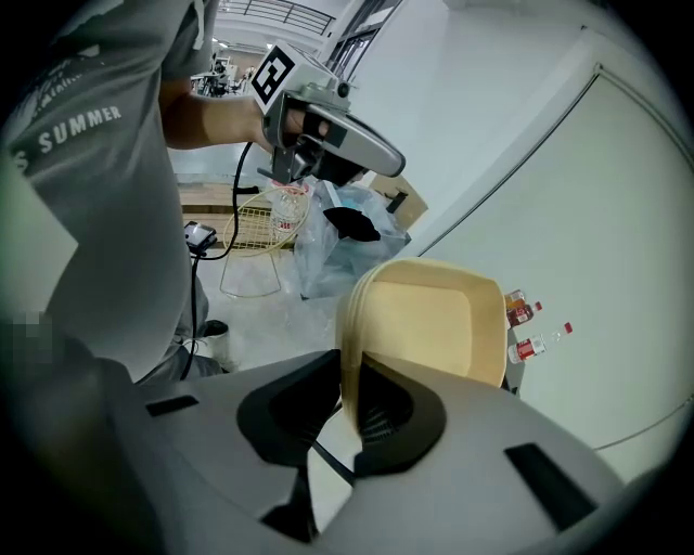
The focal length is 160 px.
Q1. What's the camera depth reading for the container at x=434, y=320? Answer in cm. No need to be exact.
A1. 15 centimetres.

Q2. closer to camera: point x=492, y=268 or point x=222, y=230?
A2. Point x=492, y=268 is the nearer one.

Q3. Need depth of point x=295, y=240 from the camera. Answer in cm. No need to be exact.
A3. I'd say 139 centimetres.

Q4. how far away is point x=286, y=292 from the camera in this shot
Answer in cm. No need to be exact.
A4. I'd say 125 centimetres.

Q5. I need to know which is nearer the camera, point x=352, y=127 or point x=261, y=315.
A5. Should be point x=352, y=127.

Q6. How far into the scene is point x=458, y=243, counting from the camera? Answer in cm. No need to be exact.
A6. 96 centimetres from the camera.

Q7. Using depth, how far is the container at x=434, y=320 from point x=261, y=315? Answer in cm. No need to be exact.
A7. Roughly 119 centimetres.

